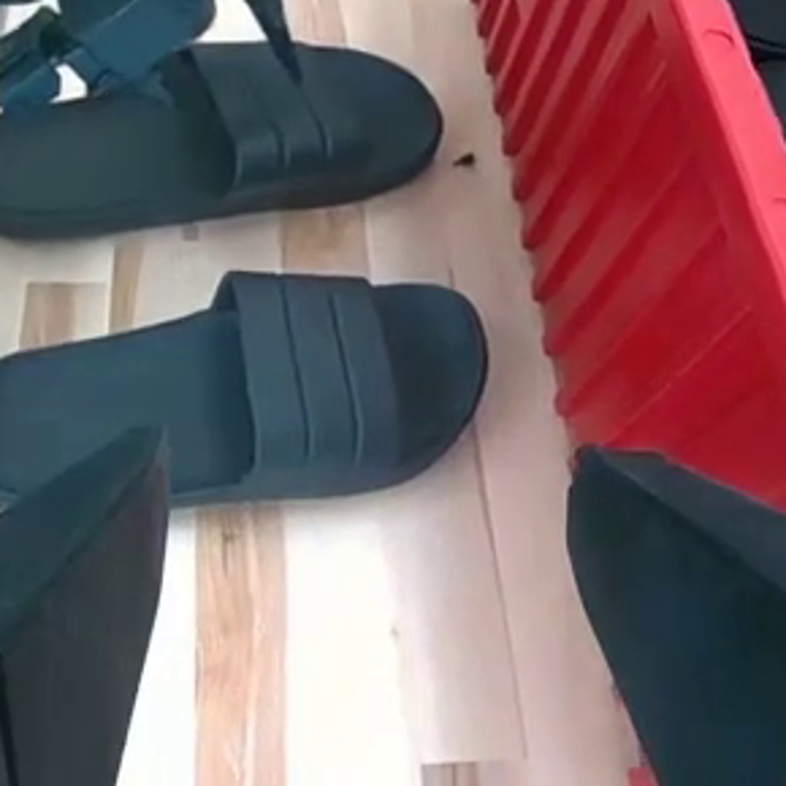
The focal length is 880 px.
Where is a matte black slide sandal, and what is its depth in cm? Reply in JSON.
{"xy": [307, 386], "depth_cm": 36.1}
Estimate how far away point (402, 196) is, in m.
0.486
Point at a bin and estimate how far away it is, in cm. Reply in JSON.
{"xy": [757, 310], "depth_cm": 23.6}
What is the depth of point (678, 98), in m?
0.276
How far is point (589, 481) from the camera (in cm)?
9.7
